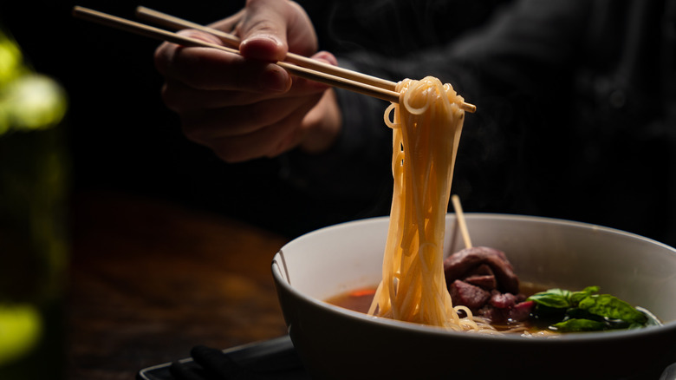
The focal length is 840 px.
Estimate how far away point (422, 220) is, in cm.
43.1
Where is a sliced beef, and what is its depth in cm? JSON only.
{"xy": [486, 285], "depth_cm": 46.0}
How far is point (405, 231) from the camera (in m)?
0.439
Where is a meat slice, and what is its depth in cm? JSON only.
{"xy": [478, 259], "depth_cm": 46.2}
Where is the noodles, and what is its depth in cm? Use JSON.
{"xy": [421, 206], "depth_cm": 43.2}
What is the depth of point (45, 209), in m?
0.312
